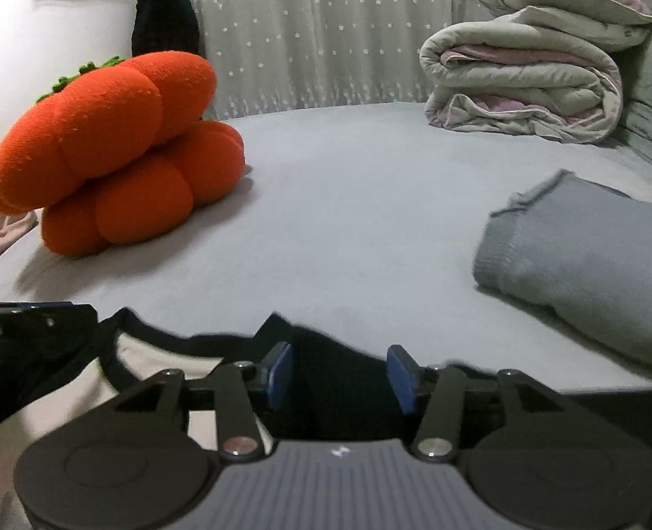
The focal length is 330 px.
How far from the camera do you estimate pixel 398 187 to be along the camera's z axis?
15.19 inches

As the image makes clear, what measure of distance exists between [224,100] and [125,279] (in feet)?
7.229

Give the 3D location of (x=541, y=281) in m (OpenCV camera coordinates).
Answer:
(0.130, 0.009, 0.171)

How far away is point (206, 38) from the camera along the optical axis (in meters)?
1.821

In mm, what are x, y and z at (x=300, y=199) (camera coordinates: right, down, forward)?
(-31, -78, 391)

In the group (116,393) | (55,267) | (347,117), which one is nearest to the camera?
(116,393)

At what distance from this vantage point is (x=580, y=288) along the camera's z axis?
0.499ft

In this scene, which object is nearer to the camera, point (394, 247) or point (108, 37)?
point (394, 247)

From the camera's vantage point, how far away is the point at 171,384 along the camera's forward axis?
0.273ft

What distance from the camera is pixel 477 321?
0.190m

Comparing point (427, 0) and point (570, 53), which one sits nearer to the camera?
point (570, 53)

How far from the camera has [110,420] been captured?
5.8cm

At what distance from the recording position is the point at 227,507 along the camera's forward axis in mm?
41

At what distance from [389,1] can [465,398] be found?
2.185m

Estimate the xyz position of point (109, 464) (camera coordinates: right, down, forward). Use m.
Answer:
(-0.042, 0.037, 0.045)

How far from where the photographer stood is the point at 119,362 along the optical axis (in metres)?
0.188

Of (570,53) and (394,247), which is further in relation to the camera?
(570,53)

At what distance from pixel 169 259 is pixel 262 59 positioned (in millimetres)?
2080

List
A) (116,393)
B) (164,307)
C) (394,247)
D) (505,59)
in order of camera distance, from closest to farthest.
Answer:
(116,393) < (164,307) < (394,247) < (505,59)

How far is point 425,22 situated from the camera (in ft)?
5.041

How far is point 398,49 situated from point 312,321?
6.754 ft

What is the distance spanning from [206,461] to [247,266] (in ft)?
0.772

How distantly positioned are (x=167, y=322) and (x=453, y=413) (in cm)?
21.9
